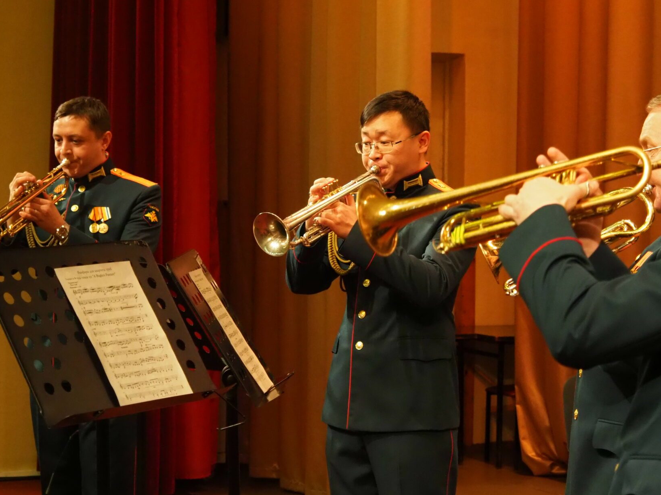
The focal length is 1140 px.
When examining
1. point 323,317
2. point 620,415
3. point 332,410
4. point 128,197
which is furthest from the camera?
point 323,317

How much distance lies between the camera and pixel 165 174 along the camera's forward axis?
561 centimetres

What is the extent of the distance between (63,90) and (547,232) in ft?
15.4

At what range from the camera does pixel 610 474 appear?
8.82 feet

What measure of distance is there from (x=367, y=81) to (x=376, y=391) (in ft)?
8.07

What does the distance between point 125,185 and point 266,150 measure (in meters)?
2.00

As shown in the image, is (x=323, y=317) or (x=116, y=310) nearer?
(x=116, y=310)

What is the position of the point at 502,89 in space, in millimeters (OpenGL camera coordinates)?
(1105, 1013, -7283)

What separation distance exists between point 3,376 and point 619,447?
4755 mm

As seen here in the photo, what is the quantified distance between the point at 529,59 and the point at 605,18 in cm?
54

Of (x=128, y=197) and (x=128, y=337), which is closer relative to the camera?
(x=128, y=337)

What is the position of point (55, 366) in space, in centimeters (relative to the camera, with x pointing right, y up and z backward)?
(-58, -25, -242)

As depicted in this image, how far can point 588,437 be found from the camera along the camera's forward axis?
2621 millimetres

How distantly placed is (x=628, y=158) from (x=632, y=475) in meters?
0.49

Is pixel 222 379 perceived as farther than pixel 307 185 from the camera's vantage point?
No

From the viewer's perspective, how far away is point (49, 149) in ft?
19.9

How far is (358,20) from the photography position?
5.29 metres

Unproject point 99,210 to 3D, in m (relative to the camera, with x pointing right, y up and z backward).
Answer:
(-0.78, 0.13, -3.89)

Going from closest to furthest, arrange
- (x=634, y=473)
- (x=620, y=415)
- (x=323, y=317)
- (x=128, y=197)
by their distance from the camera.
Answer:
(x=634, y=473) < (x=620, y=415) < (x=128, y=197) < (x=323, y=317)

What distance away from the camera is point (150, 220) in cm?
387

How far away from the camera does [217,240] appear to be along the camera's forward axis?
5790 mm

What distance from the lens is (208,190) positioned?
18.7 ft

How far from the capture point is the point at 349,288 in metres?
3.04
